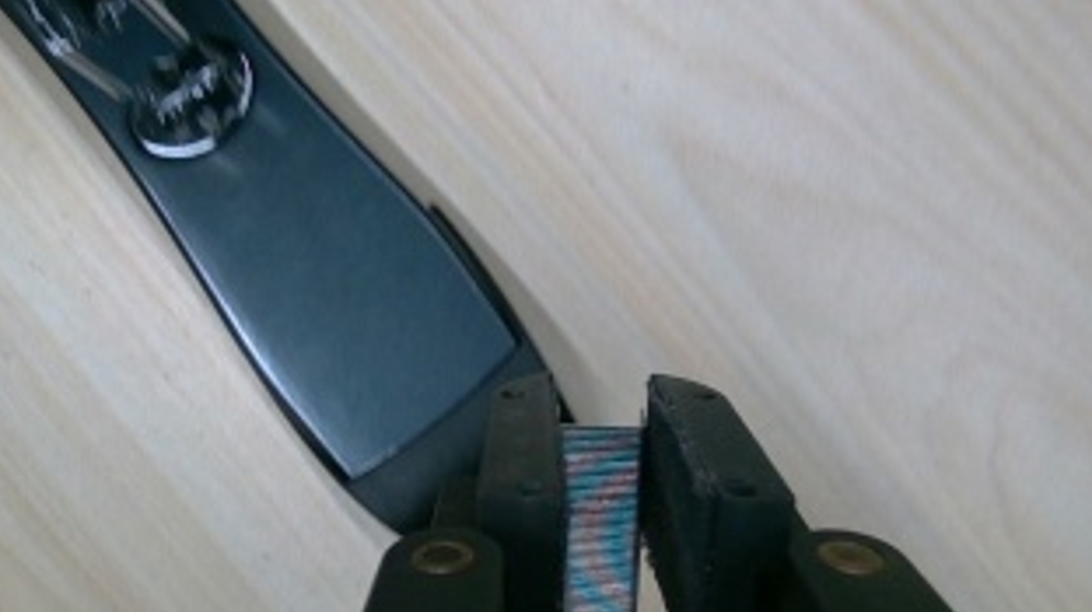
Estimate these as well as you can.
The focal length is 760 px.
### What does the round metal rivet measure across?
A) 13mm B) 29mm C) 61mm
B)

